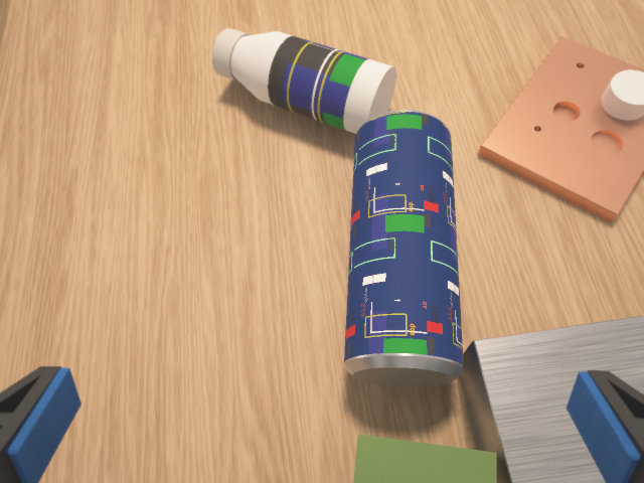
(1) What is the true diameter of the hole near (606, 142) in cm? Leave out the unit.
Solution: 1.8
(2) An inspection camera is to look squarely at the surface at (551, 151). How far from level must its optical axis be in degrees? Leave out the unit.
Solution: 90
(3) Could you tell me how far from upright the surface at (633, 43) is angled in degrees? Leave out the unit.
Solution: 90
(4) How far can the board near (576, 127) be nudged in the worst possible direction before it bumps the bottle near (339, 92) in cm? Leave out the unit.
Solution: 6.2
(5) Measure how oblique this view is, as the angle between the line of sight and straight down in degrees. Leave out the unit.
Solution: 26
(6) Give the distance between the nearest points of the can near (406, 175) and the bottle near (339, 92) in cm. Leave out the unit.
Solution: 0.7
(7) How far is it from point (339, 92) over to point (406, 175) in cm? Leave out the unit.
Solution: 7.6
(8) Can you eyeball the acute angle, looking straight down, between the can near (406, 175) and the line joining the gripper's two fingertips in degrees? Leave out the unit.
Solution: 87
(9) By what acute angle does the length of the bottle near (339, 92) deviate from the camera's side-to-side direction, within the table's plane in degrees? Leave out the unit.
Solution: 27
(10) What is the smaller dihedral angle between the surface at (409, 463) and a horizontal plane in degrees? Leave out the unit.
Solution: 0
